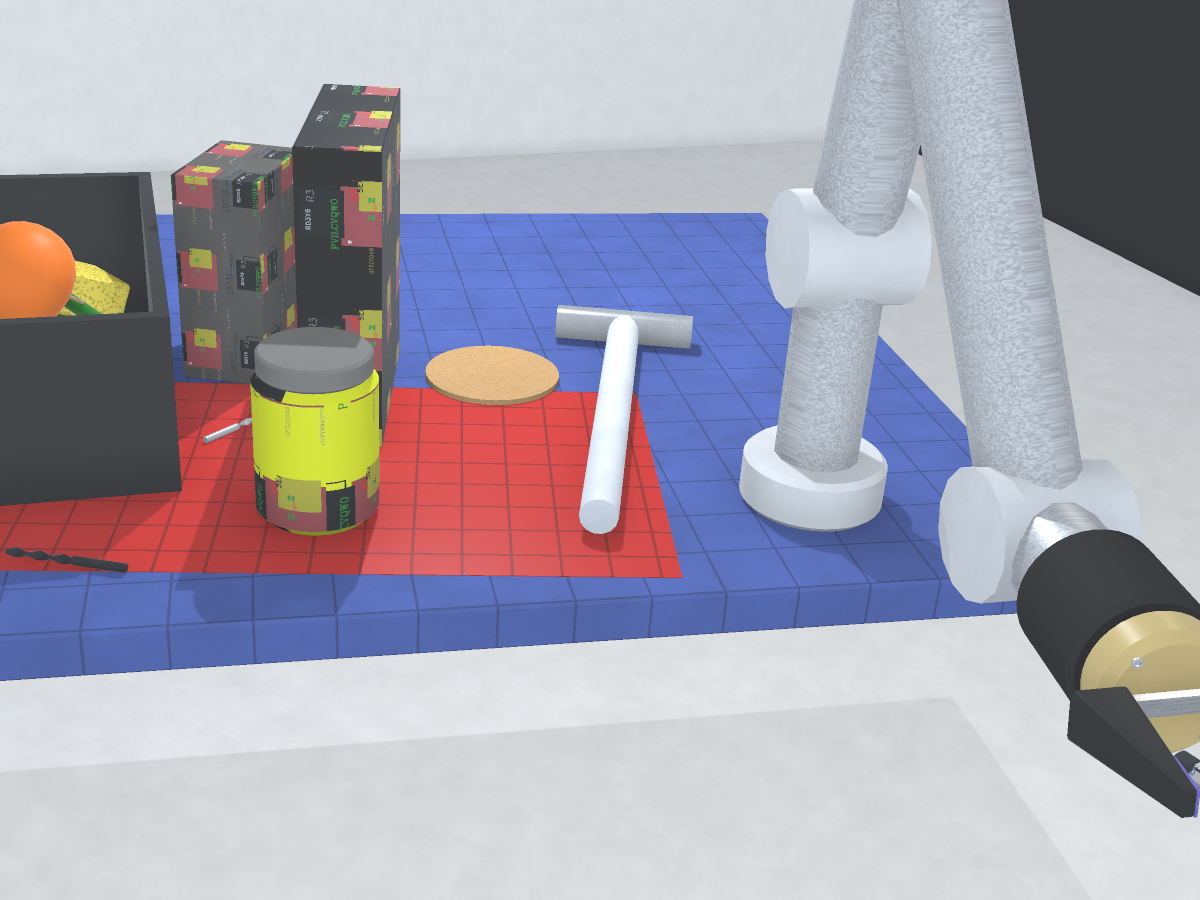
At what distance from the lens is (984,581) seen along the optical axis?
0.77m

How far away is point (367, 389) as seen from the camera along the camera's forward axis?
88.4cm

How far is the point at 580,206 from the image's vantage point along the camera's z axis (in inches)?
166.60

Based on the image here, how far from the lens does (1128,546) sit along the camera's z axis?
2.289 ft

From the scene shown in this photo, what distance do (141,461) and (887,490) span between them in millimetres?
492

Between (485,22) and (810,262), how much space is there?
377.8cm

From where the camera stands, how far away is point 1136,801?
6.647ft

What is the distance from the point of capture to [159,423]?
0.92m

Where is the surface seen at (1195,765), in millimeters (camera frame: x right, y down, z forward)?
(237, 126, 591)

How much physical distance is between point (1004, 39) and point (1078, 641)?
0.32 m

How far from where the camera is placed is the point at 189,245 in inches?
41.44

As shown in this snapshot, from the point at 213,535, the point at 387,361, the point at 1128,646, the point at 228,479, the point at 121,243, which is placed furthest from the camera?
the point at 121,243

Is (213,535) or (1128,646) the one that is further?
(213,535)

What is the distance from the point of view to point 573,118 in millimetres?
4680

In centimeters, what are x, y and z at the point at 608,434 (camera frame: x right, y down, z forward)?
(0.6, -1.0, 100.3)

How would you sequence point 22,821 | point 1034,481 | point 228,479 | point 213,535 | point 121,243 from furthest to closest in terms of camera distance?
point 22,821
point 121,243
point 228,479
point 213,535
point 1034,481

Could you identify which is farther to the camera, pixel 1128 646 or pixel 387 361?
pixel 387 361

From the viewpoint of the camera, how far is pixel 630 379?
1.10 metres

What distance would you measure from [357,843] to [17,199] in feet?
3.32

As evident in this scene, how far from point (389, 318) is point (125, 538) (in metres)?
0.25

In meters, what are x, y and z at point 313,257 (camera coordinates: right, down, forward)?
(-0.185, -0.124, 0.956)

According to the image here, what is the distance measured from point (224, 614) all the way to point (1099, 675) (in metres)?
0.47

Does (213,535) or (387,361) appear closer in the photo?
(213,535)
